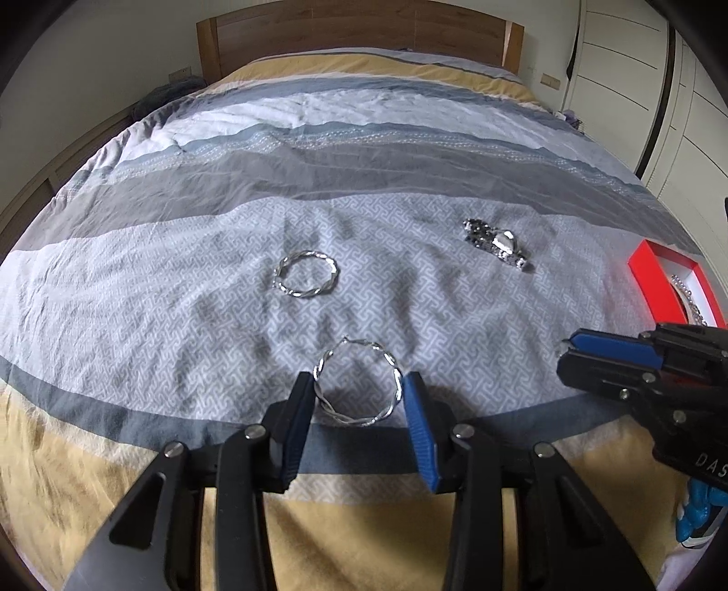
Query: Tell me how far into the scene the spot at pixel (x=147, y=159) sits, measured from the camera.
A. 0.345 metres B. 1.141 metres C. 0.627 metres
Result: A. 0.345 metres
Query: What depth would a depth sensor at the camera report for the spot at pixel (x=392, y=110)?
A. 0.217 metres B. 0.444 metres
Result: B. 0.444 metres
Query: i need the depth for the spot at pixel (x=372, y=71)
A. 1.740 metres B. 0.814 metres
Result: B. 0.814 metres
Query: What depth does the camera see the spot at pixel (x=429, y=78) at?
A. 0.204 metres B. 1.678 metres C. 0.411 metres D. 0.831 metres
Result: D. 0.831 metres
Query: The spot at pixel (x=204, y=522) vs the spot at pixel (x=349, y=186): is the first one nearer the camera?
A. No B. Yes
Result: B. Yes
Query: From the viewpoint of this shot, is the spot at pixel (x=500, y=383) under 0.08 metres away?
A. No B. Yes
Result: A. No
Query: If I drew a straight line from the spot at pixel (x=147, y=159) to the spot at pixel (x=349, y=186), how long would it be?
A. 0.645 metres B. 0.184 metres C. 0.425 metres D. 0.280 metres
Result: C. 0.425 metres
